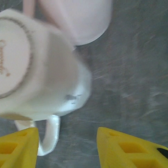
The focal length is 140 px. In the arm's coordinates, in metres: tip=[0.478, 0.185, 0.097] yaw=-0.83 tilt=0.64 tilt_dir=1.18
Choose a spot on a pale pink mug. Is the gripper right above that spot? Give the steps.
Pale pink mug: at (76, 17)
Where the gripper would land: (86, 118)
Gap right in the picture ≈ 0.001 m
Gap up in the picture ≈ 0.099 m
Picture right, in the arm's axes = (cos(yaw), sin(yaw)) = (cos(-0.83), sin(-0.83)) = (0.675, -0.738)
Picture up, in the arm's axes = (-sin(yaw), cos(yaw)) = (0.738, 0.675)
Move = gap right × picture right + gap up × picture up = 0.001 × (0.675, -0.738) + 0.099 × (0.738, 0.675) = (0.074, 0.066) m
Target = tip + move = (0.478, 0.185) + (0.074, 0.066) = (0.552, 0.251) m
Length of the move = √(0.074² + 0.066²) = 0.099 m
Lined up (within 0.02 m)? 0.099 ≥ 0.02, so no
